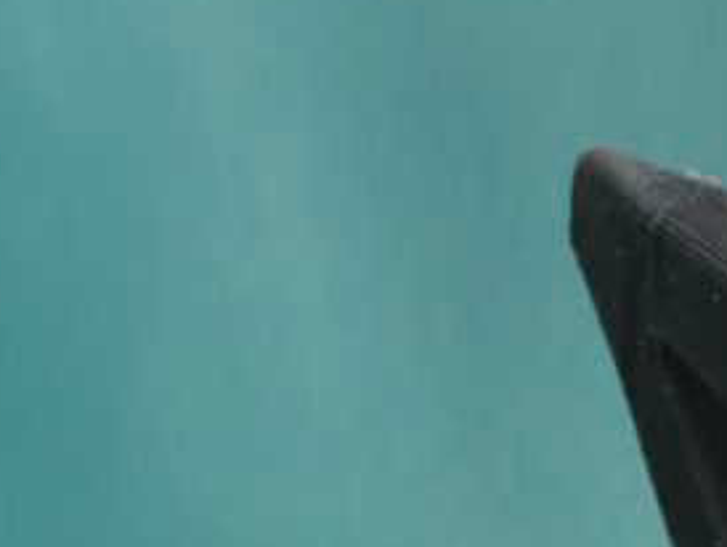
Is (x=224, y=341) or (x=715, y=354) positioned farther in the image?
(x=224, y=341)

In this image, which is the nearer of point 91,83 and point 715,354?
point 715,354

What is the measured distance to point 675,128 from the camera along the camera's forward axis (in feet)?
0.93

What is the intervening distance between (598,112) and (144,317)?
0.08m

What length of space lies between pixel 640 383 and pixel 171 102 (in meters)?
0.14

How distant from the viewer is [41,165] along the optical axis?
0.28 m

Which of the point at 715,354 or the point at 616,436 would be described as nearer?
the point at 715,354

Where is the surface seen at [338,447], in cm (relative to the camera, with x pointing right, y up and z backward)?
(-0.4, -2.8, -27.4)

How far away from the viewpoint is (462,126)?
281mm

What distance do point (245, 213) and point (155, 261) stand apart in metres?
0.02

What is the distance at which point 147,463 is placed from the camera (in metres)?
0.27

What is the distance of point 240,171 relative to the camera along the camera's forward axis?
0.28m

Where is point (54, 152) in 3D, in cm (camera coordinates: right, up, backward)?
(-5.1, 2.0, -27.8)

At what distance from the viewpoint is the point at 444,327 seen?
0.28 meters

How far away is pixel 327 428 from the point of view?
10.81 inches

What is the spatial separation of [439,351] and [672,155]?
50 mm

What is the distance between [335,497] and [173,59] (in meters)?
0.08

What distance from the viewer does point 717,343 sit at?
132mm

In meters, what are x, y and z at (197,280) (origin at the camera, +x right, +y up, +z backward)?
(-0.027, -0.001, -0.276)

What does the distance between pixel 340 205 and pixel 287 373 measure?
29 millimetres

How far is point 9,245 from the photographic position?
276 mm
